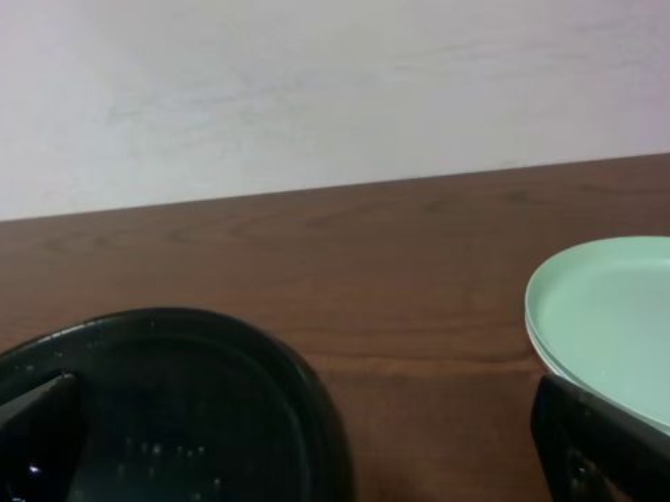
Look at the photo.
pixel <91, 66> z-depth: 578 mm
pixel <161, 216> to pixel <59, 229> dist: 174 mm
pixel <59, 229> depth: 666 mm
pixel <499, 402>-pixel <161, 216> closer to camera: pixel <499, 402>
farther from camera (pixel <120, 385> vs pixel <547, 407>): pixel <120, 385>
pixel <124, 437> z distance from camera: 303 mm
